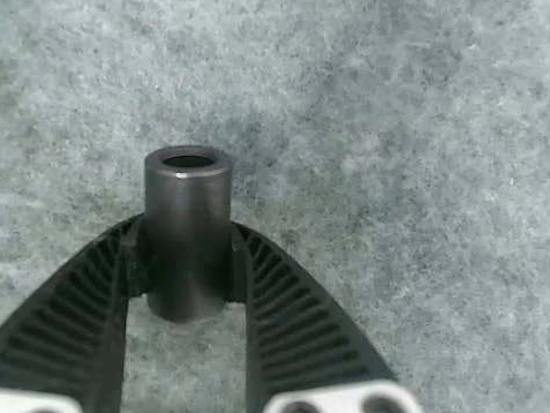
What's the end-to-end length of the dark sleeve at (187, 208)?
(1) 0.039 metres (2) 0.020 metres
1
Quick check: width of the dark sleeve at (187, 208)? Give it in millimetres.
19 millimetres
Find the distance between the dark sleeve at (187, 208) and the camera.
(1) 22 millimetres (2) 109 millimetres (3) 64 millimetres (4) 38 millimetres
2
